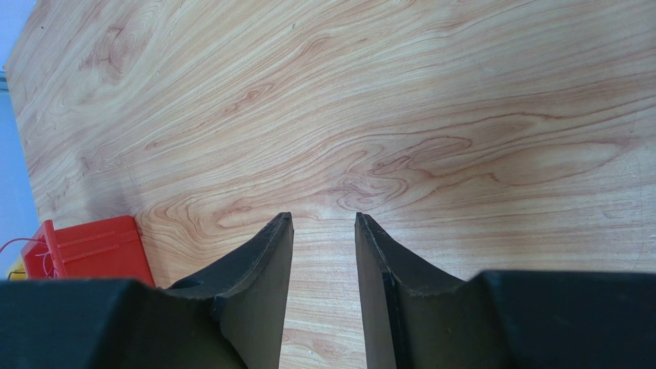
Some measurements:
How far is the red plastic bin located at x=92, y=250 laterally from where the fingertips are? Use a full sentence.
I need to move sideways to line up with the red plastic bin, and the move is 22.9 centimetres left.
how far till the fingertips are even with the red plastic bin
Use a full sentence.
Projected onto the approach axis, the distance from the fingertips to the red plastic bin comes to 7.3 centimetres.
